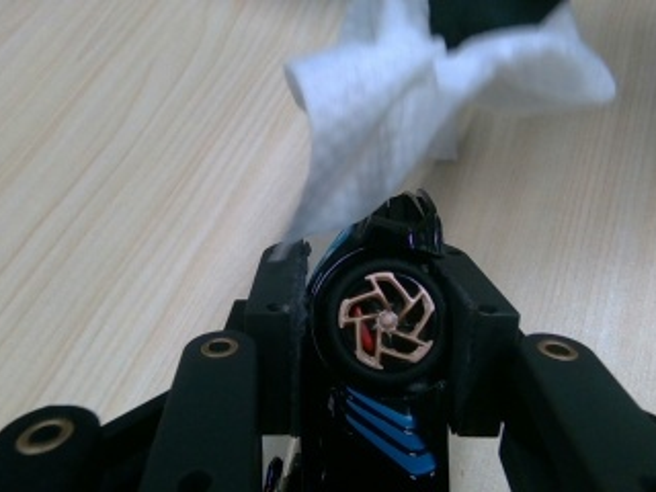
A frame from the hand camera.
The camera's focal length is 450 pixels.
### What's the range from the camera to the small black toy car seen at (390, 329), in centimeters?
7.9 centimeters

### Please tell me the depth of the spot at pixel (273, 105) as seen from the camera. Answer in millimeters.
214 millimeters

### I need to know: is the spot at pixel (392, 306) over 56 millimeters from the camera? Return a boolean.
True

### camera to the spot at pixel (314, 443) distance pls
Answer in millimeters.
82 millimeters

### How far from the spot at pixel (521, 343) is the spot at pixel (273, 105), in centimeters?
17.5 centimeters

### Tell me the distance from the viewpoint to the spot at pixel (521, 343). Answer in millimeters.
72 millimeters

